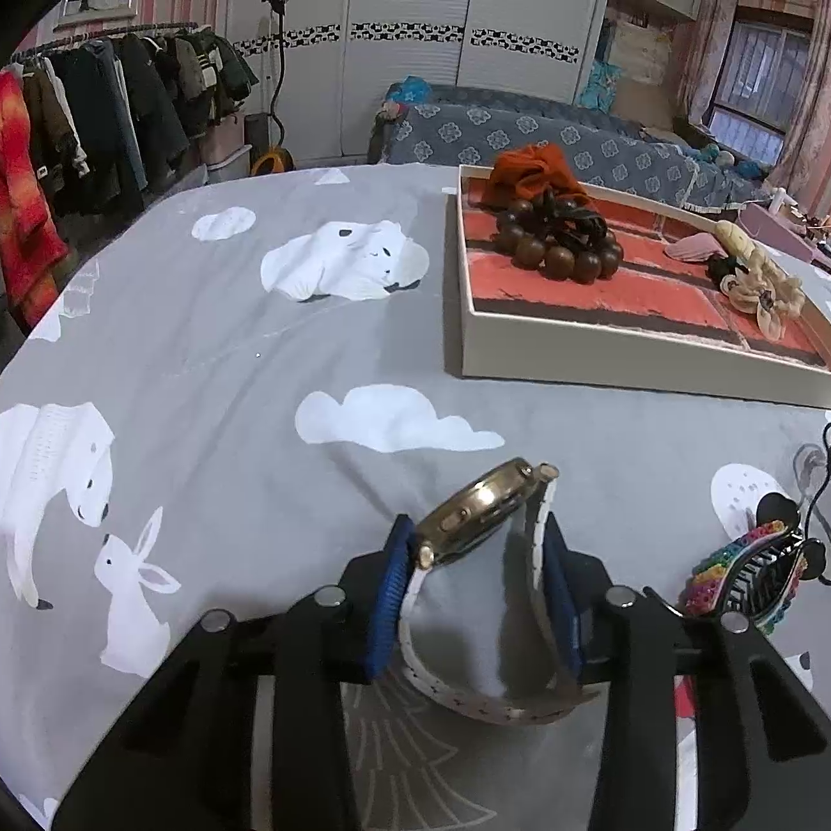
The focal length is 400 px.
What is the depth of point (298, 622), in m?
0.067
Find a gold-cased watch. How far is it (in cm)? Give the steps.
Location: (480, 506)
Endpoints: (415, 557), (533, 468)
Size in the image = sqrt((533 - 415)^2 + (557 - 468)^2) = 148 px
Actual size: about 4.1 cm
Depth = focal length * actual size / size in the image = 400 * 4.1 / 148 = 11.1 cm
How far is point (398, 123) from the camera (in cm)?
112.1
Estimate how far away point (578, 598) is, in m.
0.080
